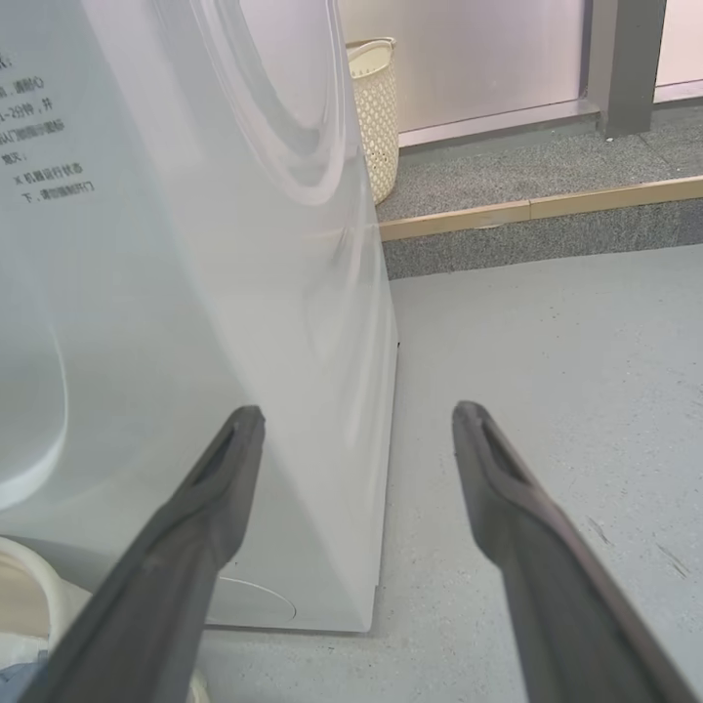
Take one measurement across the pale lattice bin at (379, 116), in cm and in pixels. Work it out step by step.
Real span ≈ 26.0 cm
Edges: (370, 39), (389, 193)
Span in the image = √((389 - 370)² + (193 - 39)²) = 155 px
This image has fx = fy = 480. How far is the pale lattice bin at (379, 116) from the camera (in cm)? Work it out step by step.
Depth = focal length × real span / span in the image = 480 × 26.0 / 155 = 80.5 cm
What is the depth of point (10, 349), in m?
0.26
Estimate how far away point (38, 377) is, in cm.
26.9
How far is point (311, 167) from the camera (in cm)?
36.1
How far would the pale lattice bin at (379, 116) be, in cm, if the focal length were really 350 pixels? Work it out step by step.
Depth = focal length × real span / span in the image = 350 × 26.0 / 155 = 58.7 cm
